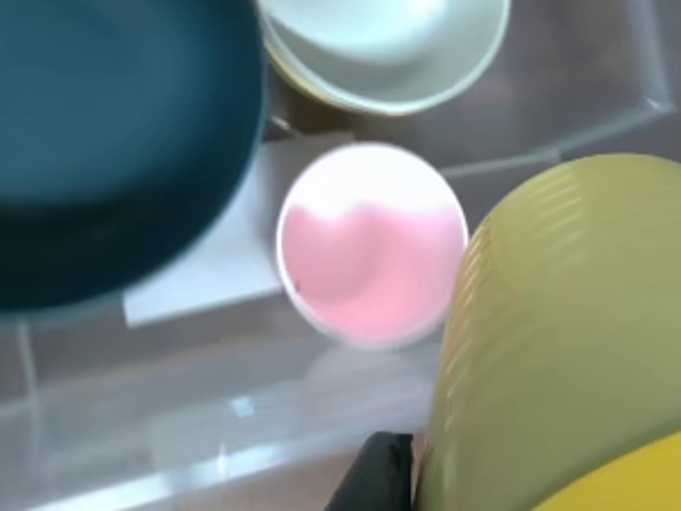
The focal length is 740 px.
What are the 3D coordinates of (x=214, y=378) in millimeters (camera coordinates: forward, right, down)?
(358, -58, 57)

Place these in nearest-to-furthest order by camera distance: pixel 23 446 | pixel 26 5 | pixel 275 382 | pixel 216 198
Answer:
1. pixel 216 198
2. pixel 26 5
3. pixel 23 446
4. pixel 275 382

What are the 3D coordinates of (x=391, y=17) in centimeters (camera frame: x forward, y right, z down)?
(35.8, 2.6, -11.8)

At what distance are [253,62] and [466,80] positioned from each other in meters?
0.099

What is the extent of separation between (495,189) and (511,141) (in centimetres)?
2.9

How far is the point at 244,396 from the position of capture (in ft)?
1.188

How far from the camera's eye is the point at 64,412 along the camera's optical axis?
13.40 inches

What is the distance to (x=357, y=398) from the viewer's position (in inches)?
14.86

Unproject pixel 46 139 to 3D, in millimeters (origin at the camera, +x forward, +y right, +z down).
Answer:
(310, -120, -48)

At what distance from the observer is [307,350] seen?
37.0 cm

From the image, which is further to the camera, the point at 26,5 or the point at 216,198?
the point at 26,5

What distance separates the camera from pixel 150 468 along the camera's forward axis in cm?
23.2

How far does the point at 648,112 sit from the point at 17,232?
276 millimetres

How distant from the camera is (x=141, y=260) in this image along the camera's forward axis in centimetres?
27.5

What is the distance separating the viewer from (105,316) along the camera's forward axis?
13.41 inches

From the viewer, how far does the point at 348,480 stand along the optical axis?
0.082m

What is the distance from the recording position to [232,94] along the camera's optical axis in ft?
0.947

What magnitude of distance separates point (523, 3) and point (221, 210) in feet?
0.780

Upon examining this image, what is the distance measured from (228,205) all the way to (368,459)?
0.631 ft

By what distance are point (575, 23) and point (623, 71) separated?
0.279ft

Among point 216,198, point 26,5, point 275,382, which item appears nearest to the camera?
point 216,198

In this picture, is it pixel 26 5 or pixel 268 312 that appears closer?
pixel 26 5
